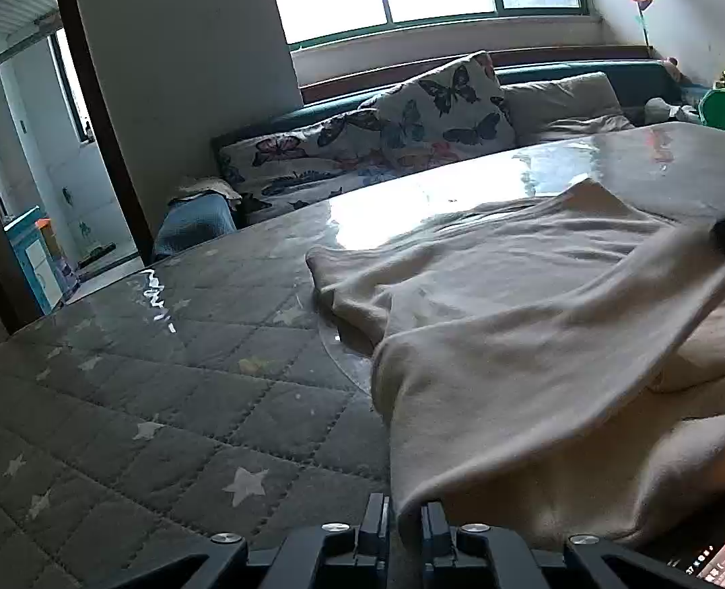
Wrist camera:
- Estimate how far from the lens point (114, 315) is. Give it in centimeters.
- I'd estimate 50.4 cm.
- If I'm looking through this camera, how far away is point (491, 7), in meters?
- 2.812 m.
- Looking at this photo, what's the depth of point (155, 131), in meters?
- I'd say 1.949 m.
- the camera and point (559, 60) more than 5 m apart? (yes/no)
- no
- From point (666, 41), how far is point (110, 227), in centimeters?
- 448.8 cm
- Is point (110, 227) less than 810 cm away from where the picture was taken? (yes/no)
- yes
